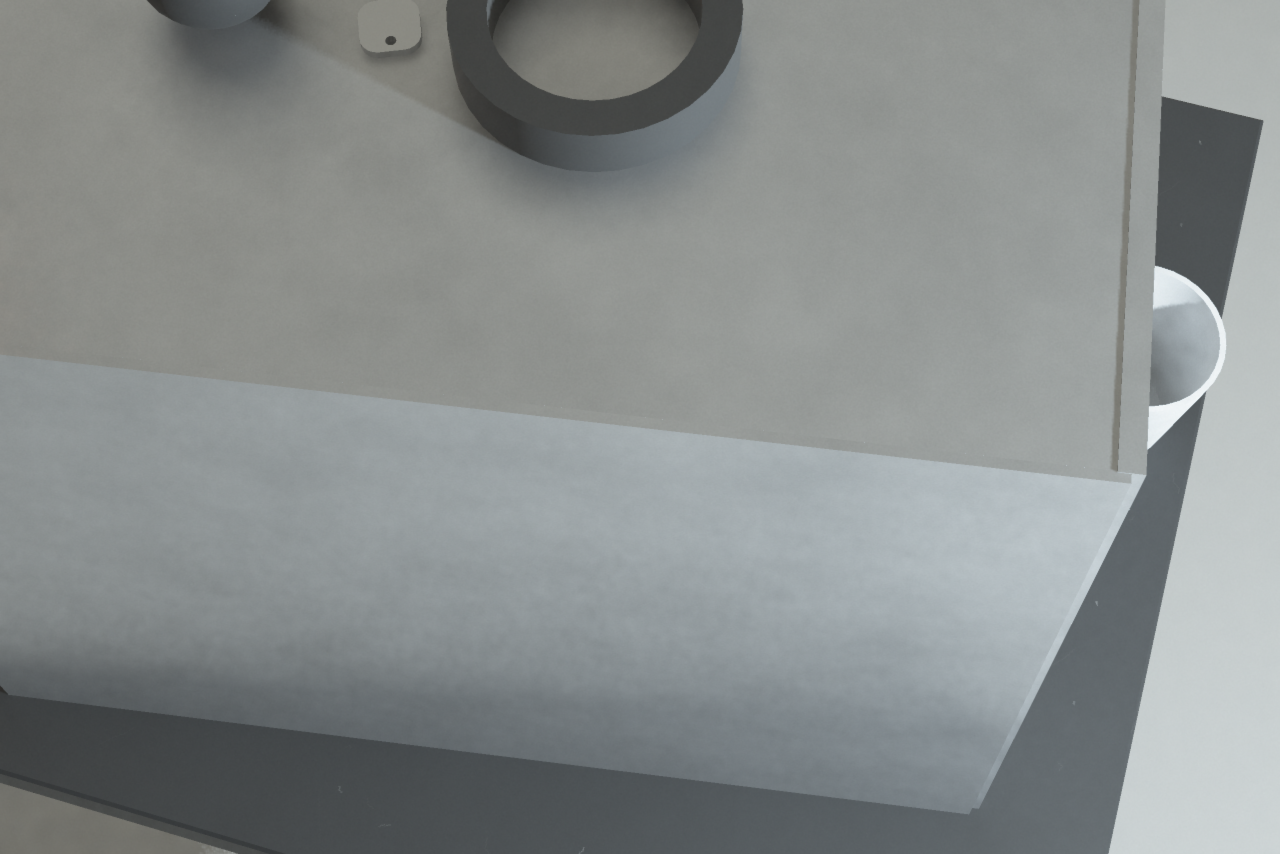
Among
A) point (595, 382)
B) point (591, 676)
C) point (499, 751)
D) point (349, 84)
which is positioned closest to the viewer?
point (595, 382)

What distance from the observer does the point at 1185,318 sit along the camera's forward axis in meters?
1.157

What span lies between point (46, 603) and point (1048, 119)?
0.503 metres

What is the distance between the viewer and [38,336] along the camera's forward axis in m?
0.752

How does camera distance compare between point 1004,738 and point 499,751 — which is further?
point 499,751

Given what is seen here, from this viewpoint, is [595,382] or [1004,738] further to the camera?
[1004,738]

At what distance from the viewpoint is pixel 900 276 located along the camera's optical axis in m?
0.757

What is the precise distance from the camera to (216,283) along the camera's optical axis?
759 mm

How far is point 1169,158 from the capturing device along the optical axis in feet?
4.185

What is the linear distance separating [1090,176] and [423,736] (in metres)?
0.502

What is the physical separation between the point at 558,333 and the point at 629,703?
31.6cm

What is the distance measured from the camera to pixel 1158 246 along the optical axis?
1252 millimetres

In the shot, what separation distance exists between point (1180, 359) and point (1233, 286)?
931 mm

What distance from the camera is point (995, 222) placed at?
2.510 ft

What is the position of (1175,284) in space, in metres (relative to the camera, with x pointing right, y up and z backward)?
(0.278, 0.074, -1.145)

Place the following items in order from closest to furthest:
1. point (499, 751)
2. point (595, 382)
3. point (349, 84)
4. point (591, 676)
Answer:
point (595, 382) < point (349, 84) < point (591, 676) < point (499, 751)

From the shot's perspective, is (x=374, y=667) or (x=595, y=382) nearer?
(x=595, y=382)

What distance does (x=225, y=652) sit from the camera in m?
1.032

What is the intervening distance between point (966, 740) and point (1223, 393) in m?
1.097

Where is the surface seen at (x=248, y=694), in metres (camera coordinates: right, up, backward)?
(-0.194, -0.132, -1.092)

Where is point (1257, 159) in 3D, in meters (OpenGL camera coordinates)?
(0.593, 0.257, -2.119)

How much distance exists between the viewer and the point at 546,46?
2.616 ft

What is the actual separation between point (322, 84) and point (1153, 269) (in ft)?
0.985
